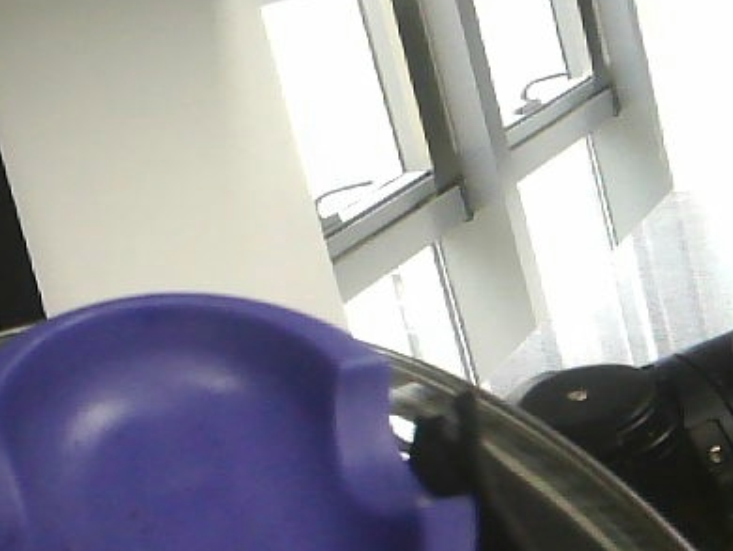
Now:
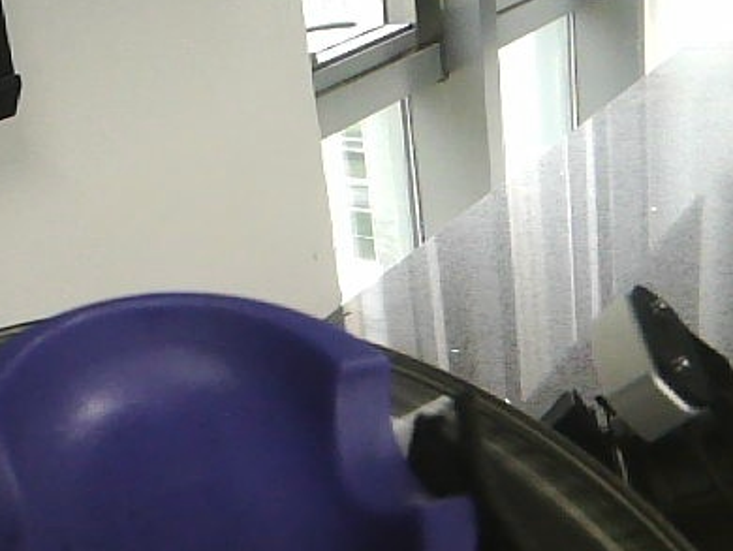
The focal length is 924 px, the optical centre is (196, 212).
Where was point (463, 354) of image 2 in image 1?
hidden
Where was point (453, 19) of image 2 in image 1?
[469, 160]
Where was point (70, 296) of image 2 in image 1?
hidden
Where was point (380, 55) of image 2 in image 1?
[403, 205]
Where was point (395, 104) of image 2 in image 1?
[425, 249]
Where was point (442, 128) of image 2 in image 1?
[477, 266]
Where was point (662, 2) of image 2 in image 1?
[677, 113]
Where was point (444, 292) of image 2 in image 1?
hidden
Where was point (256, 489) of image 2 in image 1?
moved
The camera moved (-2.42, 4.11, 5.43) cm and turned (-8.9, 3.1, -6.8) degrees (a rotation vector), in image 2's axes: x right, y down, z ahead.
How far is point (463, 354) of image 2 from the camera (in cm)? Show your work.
In image 1: hidden, so can't triangulate
Depth by eye ≈ 79.8 cm
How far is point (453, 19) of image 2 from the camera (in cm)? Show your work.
In image 1: (469, 160)
Lens distortion: small
Without the rotation = (469, 160) rotated by (8.9, -3.1, 6.8) degrees = (433, 46)
Shift in y = 46 − 19 = 27 px
Pixels from centre = 46 − 212 = -166 px
Depth = (focal length × move down − pixels from centre × move ahead) ÷ shift = (924 × 4.11 − (-166) × 5.43) ÷ 27 = (3797.64 − (-901.38)) ÷ 27 = 4699.02 ÷ 27 = 174.0 cm
